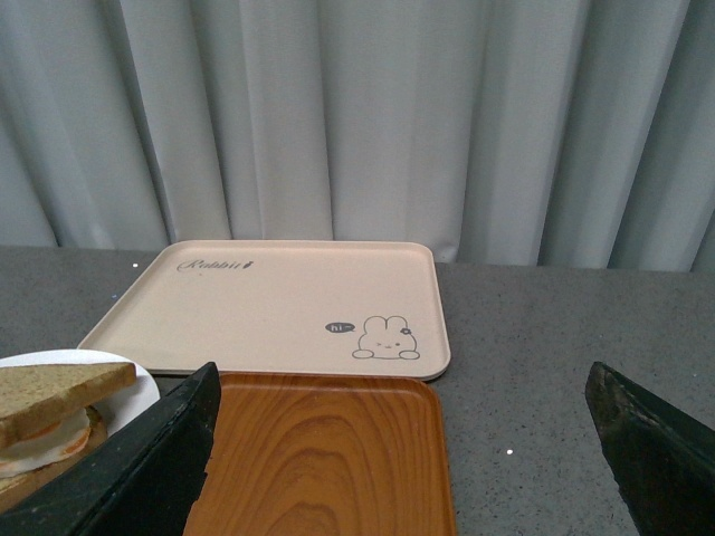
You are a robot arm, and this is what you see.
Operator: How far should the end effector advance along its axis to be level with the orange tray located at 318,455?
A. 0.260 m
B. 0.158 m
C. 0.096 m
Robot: B
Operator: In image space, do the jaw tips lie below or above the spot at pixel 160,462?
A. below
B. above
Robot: B
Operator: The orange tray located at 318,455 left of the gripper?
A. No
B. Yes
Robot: B
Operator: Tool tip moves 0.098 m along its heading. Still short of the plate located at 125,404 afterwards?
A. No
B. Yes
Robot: B
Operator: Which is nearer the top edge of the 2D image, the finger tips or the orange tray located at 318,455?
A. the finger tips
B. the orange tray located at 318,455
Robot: A
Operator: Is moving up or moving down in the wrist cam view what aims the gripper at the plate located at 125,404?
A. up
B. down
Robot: B
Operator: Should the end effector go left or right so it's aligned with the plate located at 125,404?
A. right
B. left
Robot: B
